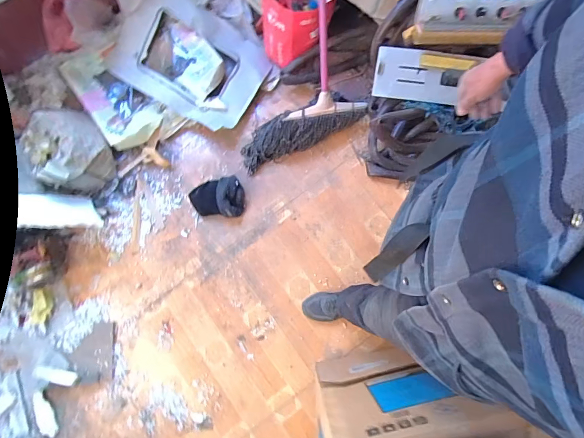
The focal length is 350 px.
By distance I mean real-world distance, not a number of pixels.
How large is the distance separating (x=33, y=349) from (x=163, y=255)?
22.26 inches

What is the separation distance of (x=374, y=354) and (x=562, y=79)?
123.2cm

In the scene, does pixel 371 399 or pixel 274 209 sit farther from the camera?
pixel 274 209

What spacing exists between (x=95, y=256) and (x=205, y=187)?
511 mm

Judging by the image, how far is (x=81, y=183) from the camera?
138.7cm

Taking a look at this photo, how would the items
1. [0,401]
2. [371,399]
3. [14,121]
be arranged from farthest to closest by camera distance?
1. [14,121]
2. [0,401]
3. [371,399]

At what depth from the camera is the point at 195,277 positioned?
4.559ft

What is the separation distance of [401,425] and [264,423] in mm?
762

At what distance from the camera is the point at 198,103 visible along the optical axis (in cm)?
142.5

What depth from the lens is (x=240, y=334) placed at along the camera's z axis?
4.443 feet

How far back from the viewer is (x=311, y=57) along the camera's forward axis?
144.9 centimetres

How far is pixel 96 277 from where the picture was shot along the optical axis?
136.5cm

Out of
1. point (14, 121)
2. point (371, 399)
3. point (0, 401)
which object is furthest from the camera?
point (14, 121)

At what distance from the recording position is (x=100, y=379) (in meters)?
1.311

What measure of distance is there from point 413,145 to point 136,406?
57.95 inches

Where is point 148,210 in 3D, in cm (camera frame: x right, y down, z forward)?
(-58.9, -3.6, 142.9)

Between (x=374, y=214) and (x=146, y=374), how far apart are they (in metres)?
1.083

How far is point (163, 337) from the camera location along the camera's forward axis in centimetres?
134.9

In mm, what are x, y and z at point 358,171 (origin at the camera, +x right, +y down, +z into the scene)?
(281, -200, 1468)

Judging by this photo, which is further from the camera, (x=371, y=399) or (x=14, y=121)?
(x=14, y=121)

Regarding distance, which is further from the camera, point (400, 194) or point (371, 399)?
point (400, 194)

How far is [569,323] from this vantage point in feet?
0.613

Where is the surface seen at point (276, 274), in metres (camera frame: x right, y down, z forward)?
(-0.063, 0.224, 1.399)
